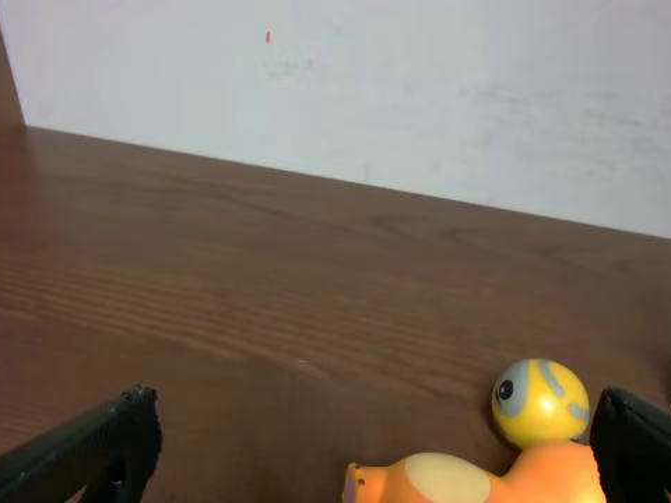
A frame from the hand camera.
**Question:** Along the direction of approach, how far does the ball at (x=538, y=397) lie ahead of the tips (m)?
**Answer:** 0.130 metres

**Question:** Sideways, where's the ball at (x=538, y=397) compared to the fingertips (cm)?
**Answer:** 9.9 centimetres right

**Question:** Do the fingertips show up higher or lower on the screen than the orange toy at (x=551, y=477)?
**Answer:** higher

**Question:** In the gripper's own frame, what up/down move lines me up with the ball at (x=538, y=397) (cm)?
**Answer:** 12.0 centimetres down

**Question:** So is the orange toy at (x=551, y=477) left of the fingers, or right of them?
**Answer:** right

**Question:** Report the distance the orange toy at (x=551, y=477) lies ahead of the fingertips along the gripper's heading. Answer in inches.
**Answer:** 2.9 inches

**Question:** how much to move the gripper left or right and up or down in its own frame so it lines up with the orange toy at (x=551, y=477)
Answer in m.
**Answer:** 0.087 metres right, 0.116 metres down

